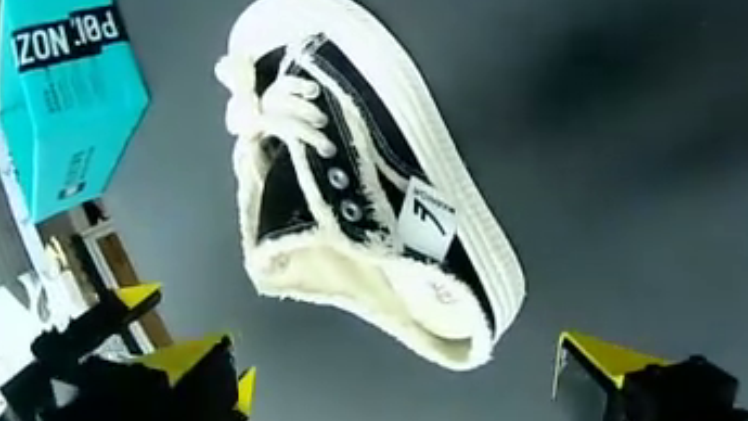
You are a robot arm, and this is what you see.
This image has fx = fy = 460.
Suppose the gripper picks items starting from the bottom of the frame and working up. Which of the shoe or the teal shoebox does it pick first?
the shoe
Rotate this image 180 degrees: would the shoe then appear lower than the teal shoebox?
no
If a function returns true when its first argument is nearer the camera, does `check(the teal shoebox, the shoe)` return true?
no
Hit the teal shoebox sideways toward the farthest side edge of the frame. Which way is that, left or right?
right
